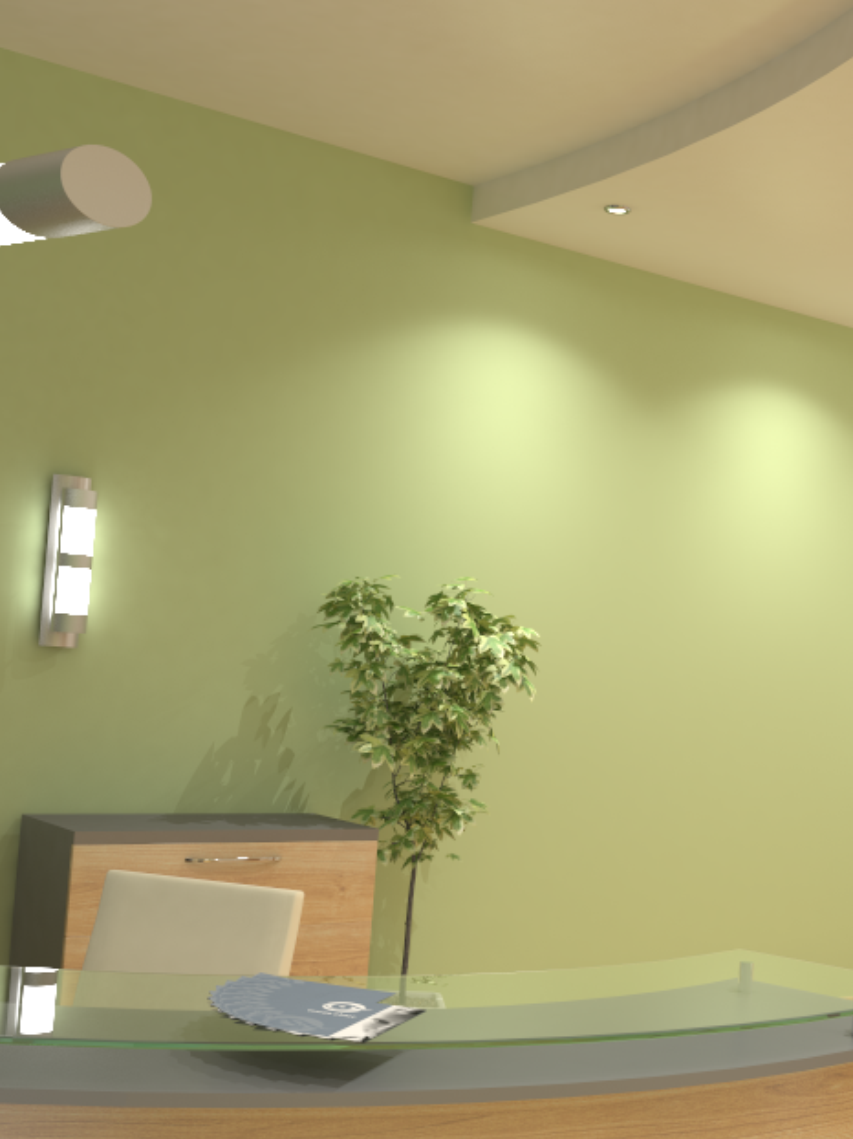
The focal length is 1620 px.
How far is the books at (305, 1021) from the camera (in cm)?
210.4
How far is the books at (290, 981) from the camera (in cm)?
221.0
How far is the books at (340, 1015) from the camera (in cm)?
209.8
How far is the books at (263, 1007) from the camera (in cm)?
215.6
